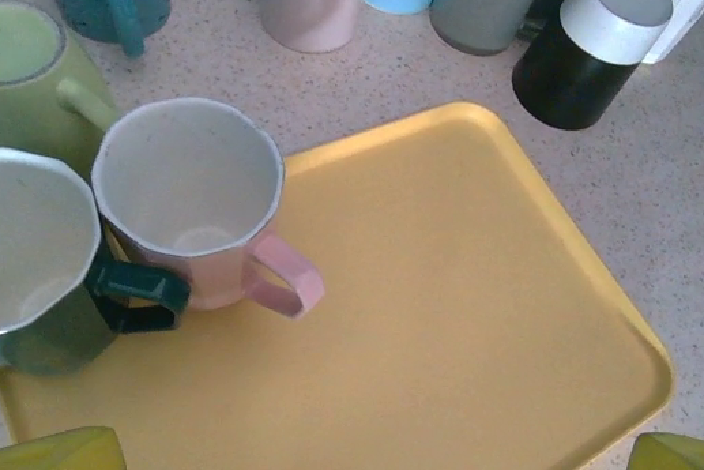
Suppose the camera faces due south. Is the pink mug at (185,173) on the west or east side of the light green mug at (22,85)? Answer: West
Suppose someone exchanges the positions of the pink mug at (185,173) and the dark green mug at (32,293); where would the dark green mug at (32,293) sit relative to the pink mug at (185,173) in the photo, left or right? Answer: Right
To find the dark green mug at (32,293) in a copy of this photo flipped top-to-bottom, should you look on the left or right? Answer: Left
